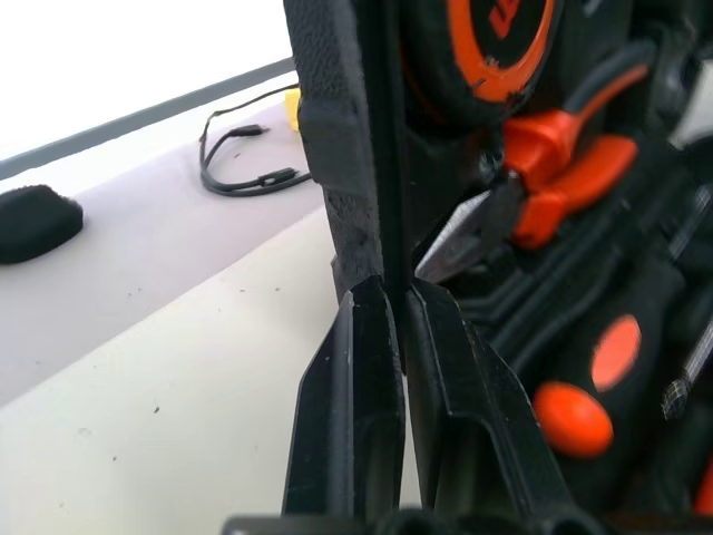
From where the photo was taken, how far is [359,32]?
70 millimetres

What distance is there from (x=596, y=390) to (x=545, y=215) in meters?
0.06

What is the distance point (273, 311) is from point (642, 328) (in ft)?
0.51

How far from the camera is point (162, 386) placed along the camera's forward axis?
0.19 metres

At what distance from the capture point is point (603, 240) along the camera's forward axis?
0.17m

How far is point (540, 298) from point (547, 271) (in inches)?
0.46

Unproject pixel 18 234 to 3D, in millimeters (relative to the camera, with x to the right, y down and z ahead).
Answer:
(-272, -29, 355)

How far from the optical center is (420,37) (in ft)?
0.26

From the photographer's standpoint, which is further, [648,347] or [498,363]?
[648,347]

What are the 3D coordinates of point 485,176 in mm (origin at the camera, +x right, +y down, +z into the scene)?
(36, -26, 122)

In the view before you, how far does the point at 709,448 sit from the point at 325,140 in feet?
0.42

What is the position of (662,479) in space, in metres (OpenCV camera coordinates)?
(0.081, 0.056, 0.115)

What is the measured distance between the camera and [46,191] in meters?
0.38

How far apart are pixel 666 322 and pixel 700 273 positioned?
0.03 m

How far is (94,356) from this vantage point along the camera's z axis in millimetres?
223

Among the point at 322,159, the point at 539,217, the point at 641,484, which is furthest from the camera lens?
the point at 539,217

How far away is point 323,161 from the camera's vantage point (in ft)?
0.31

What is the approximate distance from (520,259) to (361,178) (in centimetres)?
10.1

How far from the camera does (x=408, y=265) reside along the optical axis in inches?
3.48

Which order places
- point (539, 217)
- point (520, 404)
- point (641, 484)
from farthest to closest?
point (539, 217)
point (641, 484)
point (520, 404)

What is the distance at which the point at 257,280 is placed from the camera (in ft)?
0.81

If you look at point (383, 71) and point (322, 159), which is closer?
point (383, 71)

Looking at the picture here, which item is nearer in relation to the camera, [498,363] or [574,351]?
[498,363]
